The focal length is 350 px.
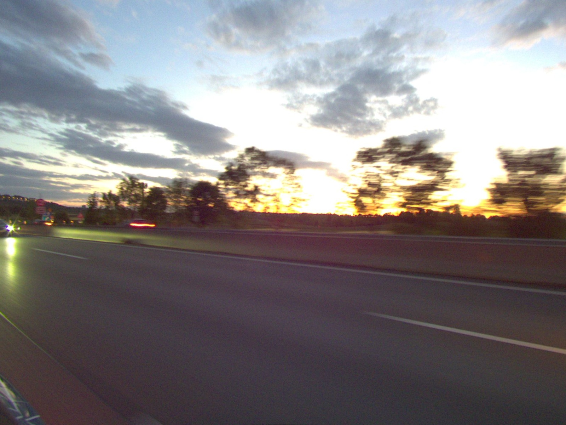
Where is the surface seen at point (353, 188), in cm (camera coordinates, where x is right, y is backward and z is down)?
(747, -3762, -244)

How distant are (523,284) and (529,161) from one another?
77.2 feet

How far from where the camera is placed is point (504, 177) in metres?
27.3

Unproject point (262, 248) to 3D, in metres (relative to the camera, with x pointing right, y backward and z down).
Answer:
(-0.75, -12.94, 1.27)

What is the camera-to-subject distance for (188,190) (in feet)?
186

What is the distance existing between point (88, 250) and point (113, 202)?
65577 millimetres

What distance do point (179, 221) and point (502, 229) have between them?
148 ft

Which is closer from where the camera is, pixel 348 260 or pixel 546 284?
pixel 546 284

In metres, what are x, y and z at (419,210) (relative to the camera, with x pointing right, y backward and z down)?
(12.06, -31.22, -0.19)

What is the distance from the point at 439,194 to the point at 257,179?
66.8ft

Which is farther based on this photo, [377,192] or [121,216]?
[121,216]

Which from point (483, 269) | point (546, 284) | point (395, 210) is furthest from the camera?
point (395, 210)

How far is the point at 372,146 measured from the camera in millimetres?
33037

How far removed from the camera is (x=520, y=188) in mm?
26886

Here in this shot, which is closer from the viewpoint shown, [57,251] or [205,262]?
[205,262]

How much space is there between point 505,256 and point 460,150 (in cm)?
2496

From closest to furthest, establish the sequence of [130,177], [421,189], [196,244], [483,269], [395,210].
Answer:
[483,269]
[196,244]
[421,189]
[395,210]
[130,177]

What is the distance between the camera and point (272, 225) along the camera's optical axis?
4326 centimetres

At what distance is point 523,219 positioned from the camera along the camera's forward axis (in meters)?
26.6

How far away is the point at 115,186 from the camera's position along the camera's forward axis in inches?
2642

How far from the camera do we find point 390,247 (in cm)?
975

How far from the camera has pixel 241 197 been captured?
51.7 meters

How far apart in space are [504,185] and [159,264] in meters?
26.0
